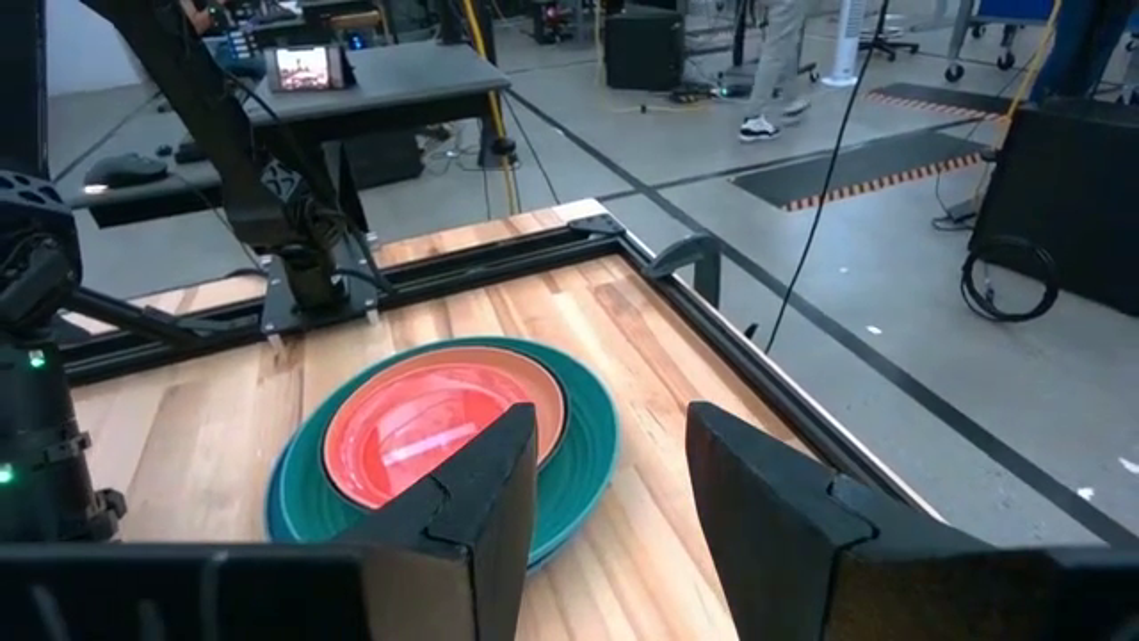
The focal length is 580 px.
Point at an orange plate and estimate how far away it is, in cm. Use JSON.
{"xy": [413, 415], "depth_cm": 47.7}
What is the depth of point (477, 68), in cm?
105.4
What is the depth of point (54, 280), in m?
0.322
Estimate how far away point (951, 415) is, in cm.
151.3
